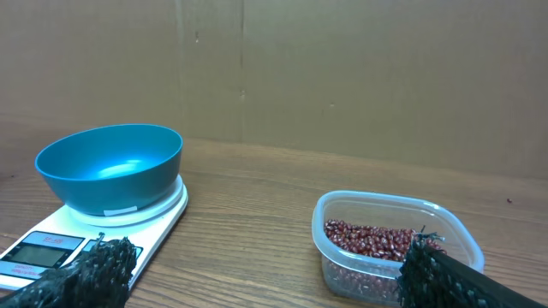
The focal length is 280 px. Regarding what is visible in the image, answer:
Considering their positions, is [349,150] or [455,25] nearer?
[455,25]

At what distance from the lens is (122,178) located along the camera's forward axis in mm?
299

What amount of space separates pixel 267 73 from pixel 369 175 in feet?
0.966

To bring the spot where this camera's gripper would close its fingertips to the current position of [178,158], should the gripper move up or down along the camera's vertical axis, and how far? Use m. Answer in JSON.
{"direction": "up", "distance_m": 0.027}

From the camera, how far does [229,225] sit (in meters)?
0.388

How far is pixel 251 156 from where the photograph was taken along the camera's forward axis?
1.934 ft

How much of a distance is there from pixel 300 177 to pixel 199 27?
0.373 m

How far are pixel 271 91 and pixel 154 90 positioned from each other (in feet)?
0.905

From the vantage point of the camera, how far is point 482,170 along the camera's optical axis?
0.581 meters

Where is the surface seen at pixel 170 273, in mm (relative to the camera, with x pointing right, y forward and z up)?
(-113, 309, -135)

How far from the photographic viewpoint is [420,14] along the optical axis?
0.498 metres

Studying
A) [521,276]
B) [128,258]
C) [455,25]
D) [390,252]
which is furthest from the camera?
[455,25]

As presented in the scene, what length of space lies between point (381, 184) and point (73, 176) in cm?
49.2

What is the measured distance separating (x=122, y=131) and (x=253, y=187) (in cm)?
22.5

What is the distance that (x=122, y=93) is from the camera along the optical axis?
664 millimetres

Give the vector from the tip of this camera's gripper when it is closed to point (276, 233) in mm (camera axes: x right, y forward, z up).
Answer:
(7, 283, -76)

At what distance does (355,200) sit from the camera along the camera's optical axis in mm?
339

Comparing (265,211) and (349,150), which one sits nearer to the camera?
(265,211)

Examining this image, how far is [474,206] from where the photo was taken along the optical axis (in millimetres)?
461

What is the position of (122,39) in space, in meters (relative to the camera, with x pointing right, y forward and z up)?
(-0.331, 0.614, 0.251)

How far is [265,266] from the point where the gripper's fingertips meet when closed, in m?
0.252

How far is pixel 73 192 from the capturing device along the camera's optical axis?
0.974 ft

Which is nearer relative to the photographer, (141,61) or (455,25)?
(455,25)

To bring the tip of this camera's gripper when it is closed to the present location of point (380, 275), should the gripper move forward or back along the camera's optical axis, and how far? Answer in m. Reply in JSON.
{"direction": "forward", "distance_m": 0.148}

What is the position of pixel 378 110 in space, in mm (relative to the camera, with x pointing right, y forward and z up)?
(220, 573, 86)

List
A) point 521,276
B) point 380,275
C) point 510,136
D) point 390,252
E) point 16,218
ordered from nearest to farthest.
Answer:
1. point 380,275
2. point 390,252
3. point 521,276
4. point 16,218
5. point 510,136

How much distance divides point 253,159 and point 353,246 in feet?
1.038
